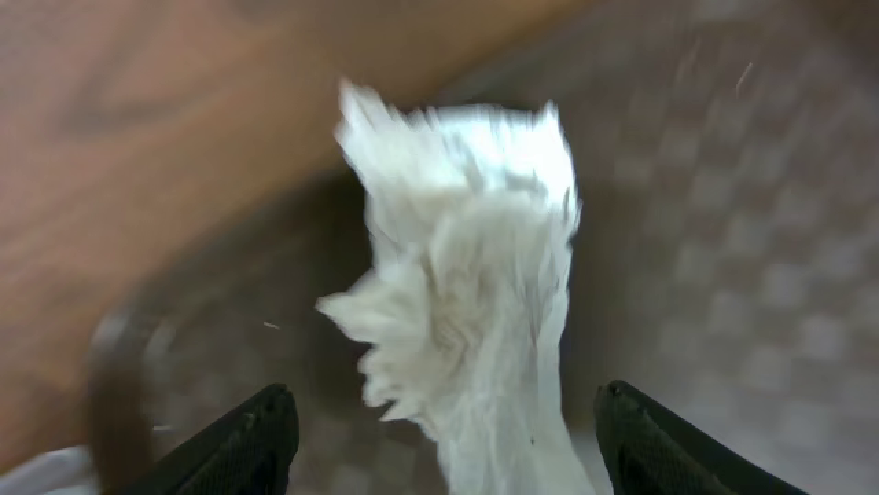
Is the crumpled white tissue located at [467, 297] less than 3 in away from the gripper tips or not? yes
